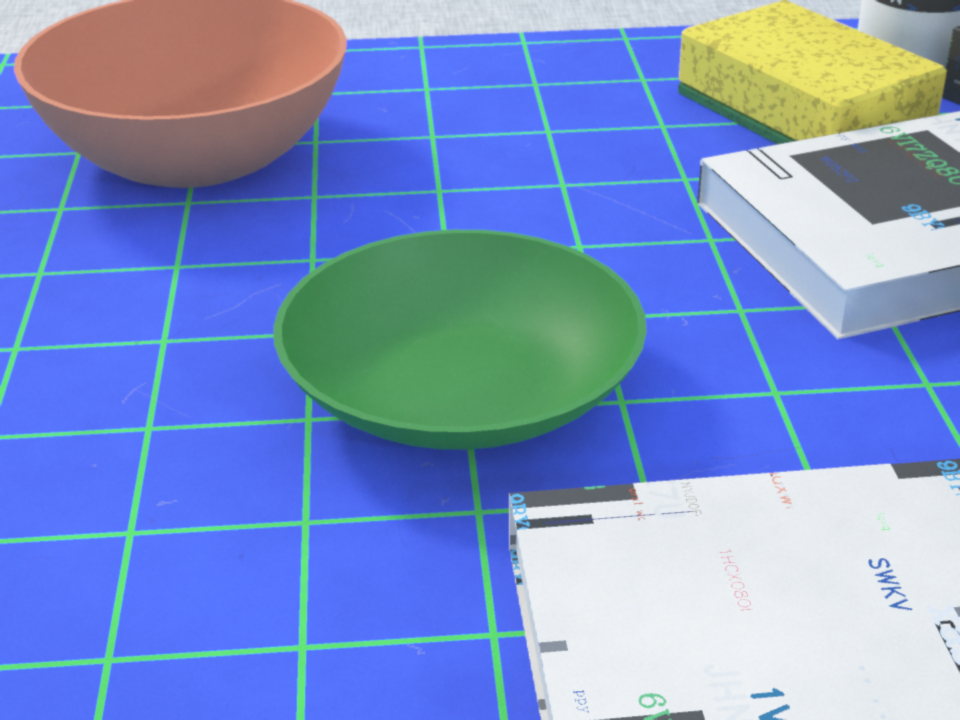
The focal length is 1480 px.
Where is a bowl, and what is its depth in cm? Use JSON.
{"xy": [183, 79], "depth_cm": 74.1}
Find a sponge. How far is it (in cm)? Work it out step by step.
Location: (803, 74)
Edge pixels: (683, 31), (899, 121)
Size in the image = √((899 - 683)² + (121 - 31)²) = 234 px
Physical size ≈ 11.8 cm
Depth = focal length × physical size / size in the image = 1480 × 11.8 / 234 = 74.6 cm
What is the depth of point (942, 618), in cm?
41.2
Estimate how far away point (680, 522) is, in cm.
44.6
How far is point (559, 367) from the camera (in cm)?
54.9
